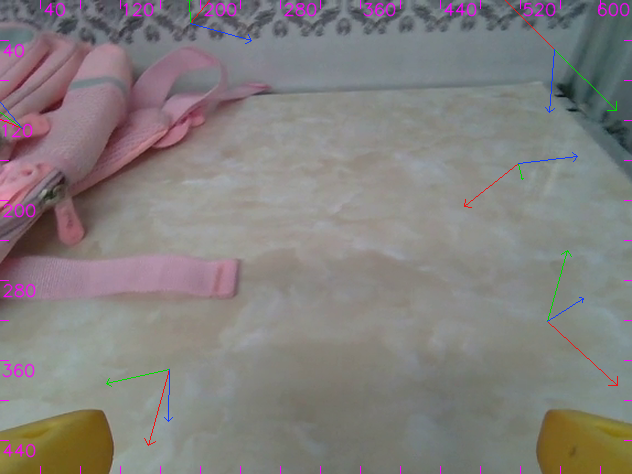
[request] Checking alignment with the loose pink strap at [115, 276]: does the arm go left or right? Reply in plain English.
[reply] Left, I think.
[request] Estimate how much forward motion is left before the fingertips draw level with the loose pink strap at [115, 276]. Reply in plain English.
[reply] That'd be 149 millimeters.
